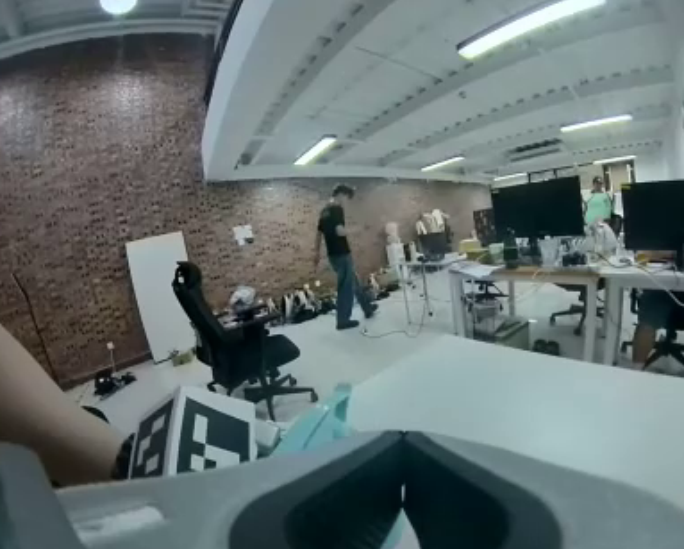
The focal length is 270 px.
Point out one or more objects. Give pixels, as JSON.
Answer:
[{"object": "bottle", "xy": [316, 422]}]

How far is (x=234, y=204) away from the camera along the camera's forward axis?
4449mm

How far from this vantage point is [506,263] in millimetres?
1483

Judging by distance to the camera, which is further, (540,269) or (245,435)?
(540,269)

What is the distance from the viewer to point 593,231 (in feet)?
4.124

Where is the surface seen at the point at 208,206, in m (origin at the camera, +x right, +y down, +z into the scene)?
(-2.156, -1.080, 4.237)

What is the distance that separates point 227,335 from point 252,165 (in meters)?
3.672

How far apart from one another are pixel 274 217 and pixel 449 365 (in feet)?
15.197

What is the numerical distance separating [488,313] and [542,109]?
3.476 metres

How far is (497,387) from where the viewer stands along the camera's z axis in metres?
0.431

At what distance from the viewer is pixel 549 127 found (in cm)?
370.1

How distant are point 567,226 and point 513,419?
4.894ft

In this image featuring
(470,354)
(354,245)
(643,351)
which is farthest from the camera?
(354,245)

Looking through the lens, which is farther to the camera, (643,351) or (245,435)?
(643,351)

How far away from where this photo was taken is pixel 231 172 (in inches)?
161.83

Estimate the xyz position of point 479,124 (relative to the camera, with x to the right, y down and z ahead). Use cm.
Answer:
(216.5, -256.9, 380.1)

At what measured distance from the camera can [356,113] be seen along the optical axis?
140.65 inches

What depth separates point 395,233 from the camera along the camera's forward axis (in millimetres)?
5956
